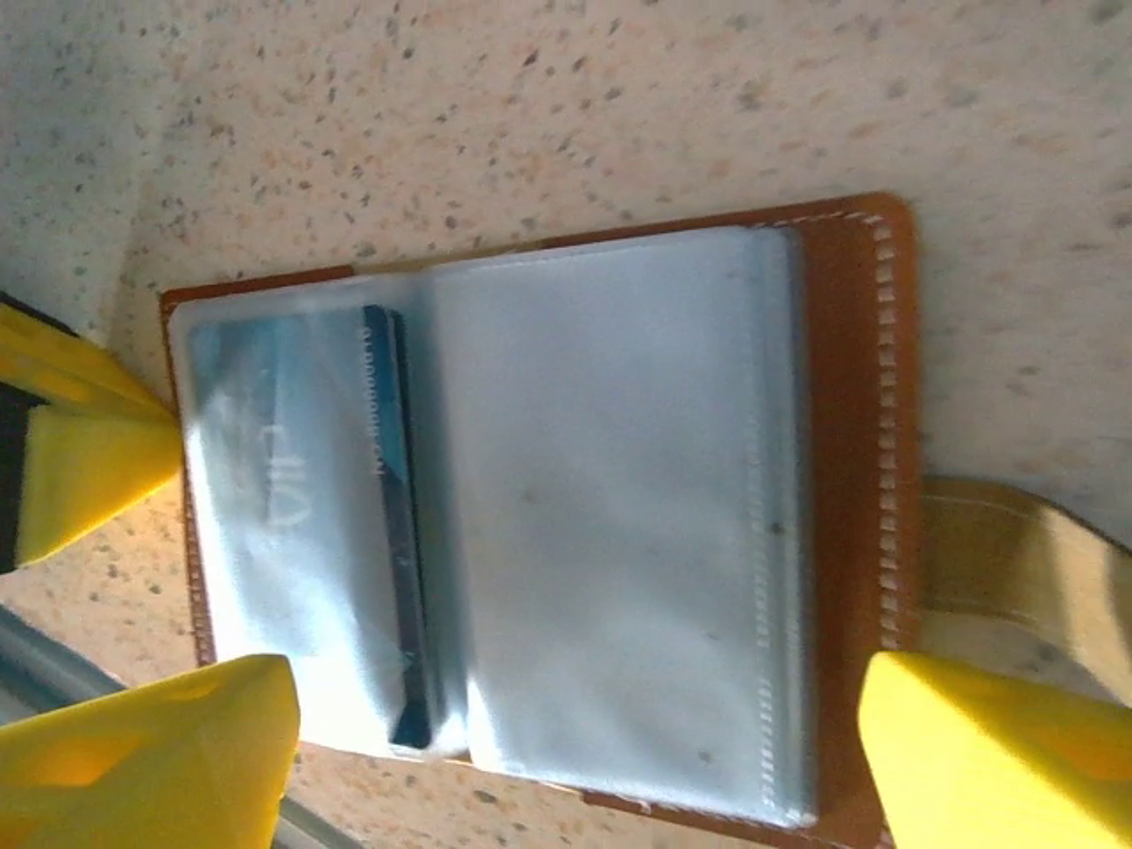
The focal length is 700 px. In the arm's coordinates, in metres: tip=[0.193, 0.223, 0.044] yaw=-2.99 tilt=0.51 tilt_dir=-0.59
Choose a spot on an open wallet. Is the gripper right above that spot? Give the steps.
Open wallet: at (602, 531)
Where the gripper would land: (633, 623)
Gap right in the image ≈ -0.005 m
Gap up in the image ≈ 0.015 m
Image right, in the arm's axes = (cos(yaw), sin(yaw)) = (cos(-2.99), sin(-2.99)) = (-0.989, -0.151)
Image up, in the arm's axes = (-sin(yaw), cos(yaw)) = (0.151, -0.989)
Move = gap right × image right + gap up × image up = -0.005 × (-0.989, -0.151) + 0.015 × (0.151, -0.989) = (0.007, -0.014) m
Goal = tip + move = (0.193, 0.223) + (0.007, -0.014) = (0.200, 0.209) m
Length of the move = √(0.007² + (-0.014)²) = 0.016 m
Lined up (within 0.02 m)? 0.016 < 0.02, so yes
